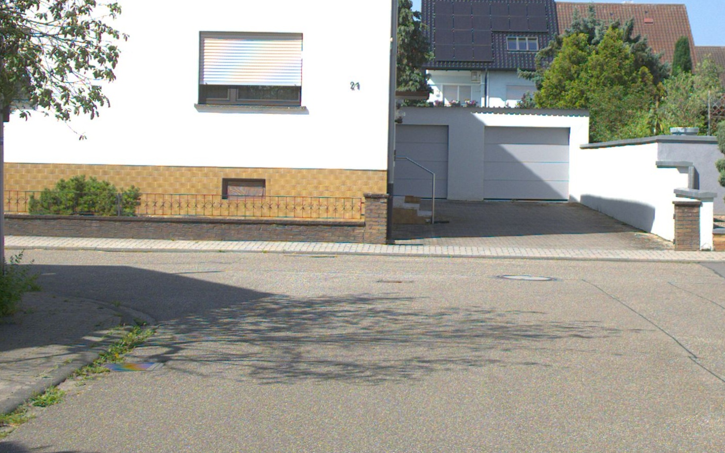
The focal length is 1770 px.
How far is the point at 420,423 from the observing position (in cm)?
1043

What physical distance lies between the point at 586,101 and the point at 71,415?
52.4 m

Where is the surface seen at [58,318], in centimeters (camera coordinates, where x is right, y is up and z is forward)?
(-281, -84, 1644)

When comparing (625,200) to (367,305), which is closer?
(367,305)

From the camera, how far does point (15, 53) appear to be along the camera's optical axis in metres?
15.0

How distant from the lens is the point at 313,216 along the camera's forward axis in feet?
105

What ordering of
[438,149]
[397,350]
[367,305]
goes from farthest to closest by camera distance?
1. [438,149]
2. [367,305]
3. [397,350]

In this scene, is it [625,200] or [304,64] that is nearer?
[304,64]

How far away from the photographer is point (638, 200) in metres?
40.4

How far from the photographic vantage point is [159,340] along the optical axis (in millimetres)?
15067

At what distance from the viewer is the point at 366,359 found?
1378 cm

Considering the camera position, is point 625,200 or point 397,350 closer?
point 397,350

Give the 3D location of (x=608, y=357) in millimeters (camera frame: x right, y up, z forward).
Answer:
(1963, -1039, 14157)

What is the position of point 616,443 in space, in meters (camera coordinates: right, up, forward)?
(1.40, -1.20, 9.82)

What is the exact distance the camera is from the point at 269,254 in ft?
86.3

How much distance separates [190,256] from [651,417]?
50.3 feet

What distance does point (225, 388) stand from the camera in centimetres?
1202

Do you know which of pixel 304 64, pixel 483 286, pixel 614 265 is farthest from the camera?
pixel 304 64

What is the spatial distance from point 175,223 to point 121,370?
1686cm

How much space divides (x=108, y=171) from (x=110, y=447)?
22.8m

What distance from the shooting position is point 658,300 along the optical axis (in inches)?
785

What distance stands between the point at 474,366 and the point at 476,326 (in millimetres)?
2956

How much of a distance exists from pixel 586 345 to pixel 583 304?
4.13m
